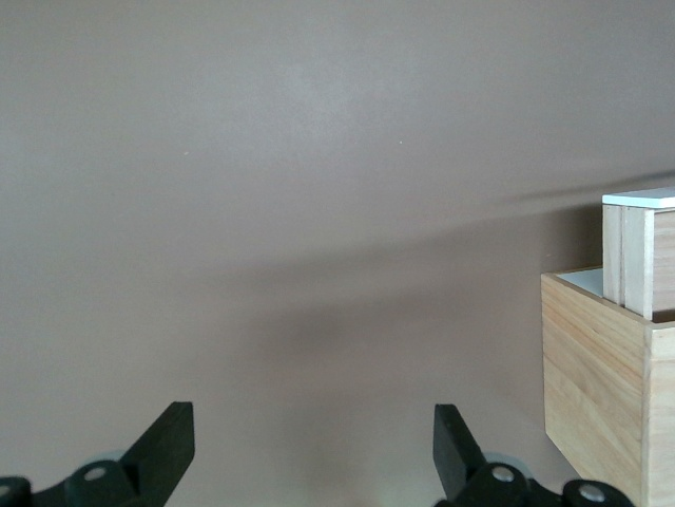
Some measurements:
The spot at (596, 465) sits 48.1 centimetres from the camera.
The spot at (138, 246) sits 54.4 centimetres from the camera.
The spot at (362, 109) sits 51.1 centimetres from the camera.
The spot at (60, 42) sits 48.5 centimetres from the camera.
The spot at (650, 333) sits 36.8 centimetres from the camera.
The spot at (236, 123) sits 51.1 centimetres from the camera.
